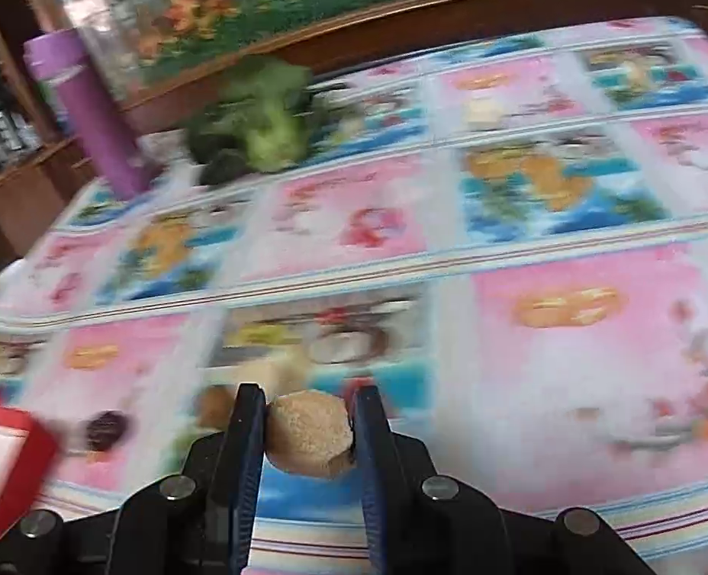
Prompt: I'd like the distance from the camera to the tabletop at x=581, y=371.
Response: About 18 cm

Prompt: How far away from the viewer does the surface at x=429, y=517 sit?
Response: About 7 cm

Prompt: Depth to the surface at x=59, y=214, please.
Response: About 134 cm

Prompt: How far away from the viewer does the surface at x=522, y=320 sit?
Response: About 21 cm

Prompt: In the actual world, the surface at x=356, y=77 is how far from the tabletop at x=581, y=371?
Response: About 44 cm

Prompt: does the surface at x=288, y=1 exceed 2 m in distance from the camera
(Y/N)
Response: N

